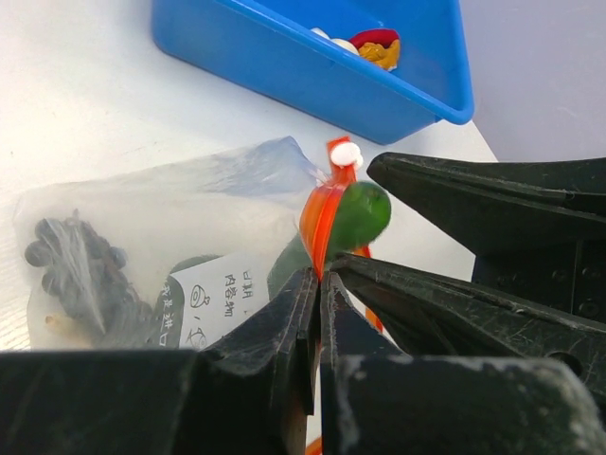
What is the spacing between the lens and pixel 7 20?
385 millimetres

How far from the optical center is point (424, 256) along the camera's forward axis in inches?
21.19

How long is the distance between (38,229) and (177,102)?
18.4 cm

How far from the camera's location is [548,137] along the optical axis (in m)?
0.663

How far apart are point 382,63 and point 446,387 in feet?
2.096

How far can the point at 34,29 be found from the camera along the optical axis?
1.290 feet

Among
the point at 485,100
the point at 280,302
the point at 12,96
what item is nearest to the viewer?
the point at 280,302

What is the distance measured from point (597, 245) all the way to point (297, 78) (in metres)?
0.366

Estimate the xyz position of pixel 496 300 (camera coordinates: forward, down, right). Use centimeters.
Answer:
(12.9, 2.4, 6.3)

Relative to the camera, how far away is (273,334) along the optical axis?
8.8 centimetres

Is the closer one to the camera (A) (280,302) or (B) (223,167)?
(A) (280,302)

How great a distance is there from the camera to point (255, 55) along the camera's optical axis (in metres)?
0.428

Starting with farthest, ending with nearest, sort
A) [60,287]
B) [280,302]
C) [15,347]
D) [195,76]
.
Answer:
[195,76], [60,287], [15,347], [280,302]

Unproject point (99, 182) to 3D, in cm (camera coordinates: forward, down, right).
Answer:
(37.2, -3.9, -17.7)

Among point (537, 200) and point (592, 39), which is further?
point (592, 39)

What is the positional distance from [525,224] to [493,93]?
629 mm

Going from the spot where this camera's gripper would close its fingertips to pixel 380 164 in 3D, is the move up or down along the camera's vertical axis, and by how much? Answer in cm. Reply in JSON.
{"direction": "up", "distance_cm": 4.4}

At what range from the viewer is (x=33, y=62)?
0.383 m

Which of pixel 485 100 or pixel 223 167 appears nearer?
pixel 223 167

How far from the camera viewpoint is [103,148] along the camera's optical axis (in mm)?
385

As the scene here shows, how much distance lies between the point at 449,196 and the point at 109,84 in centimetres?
36.9

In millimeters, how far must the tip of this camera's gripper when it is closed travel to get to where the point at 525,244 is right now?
93

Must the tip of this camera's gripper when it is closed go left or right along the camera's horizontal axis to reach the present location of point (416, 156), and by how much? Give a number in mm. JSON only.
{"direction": "right", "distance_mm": 39}

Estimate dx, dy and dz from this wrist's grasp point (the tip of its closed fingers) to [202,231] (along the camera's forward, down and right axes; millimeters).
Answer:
(243, -14, -100)

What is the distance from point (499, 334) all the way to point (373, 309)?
0.157 feet

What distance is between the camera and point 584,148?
632mm

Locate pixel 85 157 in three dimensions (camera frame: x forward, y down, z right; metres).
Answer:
(0.374, -0.061, -0.190)
